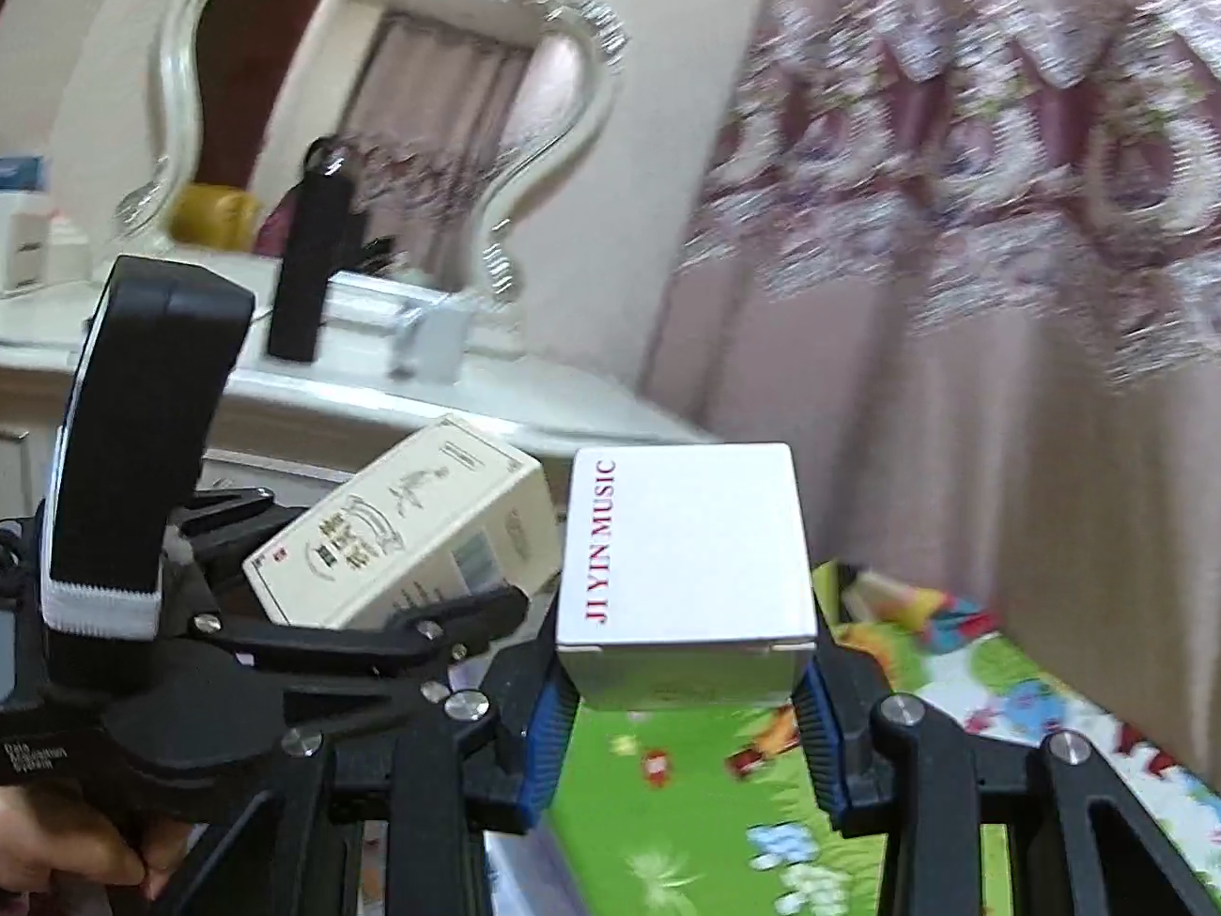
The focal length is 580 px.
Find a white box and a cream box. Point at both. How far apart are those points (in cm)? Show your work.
White box: at (684, 552), depth ≈ 9.1 cm
Cream box: at (407, 539), depth ≈ 15.0 cm
Difference in the image plane ≈ 7.9 cm
Depth difference = 15.0 - 9.1 = 5.9 cm
Straight-line distance = √(difference in the image plane² + depth difference²) = √(7.9² + 5.9²) = 9.9 cm
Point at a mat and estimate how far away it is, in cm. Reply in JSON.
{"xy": [727, 895], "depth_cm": 29.8}
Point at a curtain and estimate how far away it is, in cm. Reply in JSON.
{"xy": [1101, 285], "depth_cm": 54.5}
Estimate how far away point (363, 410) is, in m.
0.462
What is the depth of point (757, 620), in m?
0.084
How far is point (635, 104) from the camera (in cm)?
93.5
